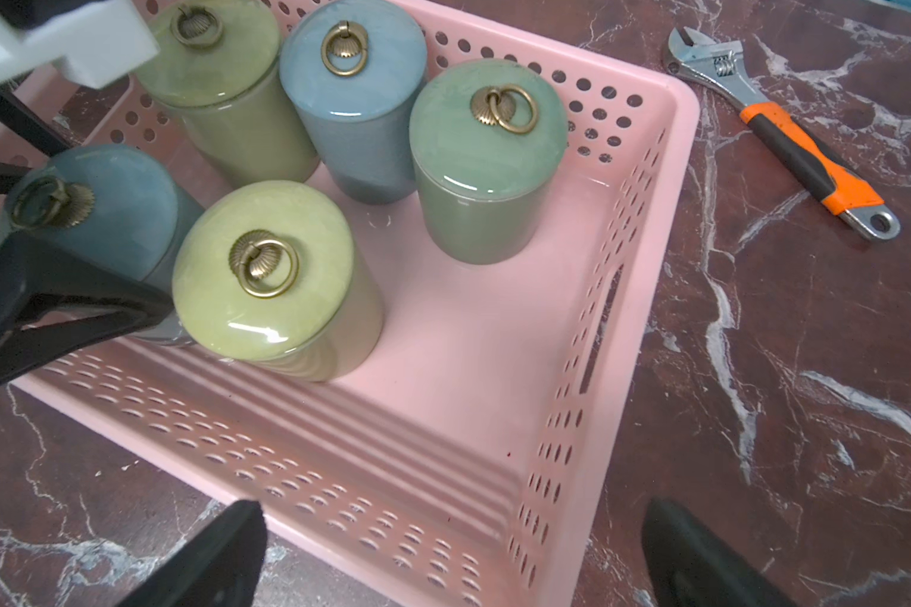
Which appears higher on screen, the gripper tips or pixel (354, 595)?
The gripper tips.
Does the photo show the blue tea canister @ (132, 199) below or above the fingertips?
Above.
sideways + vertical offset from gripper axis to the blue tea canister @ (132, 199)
Left 146 mm, then up 41 mm.
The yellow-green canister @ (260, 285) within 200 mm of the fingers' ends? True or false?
True.
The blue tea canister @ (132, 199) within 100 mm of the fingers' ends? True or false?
False.
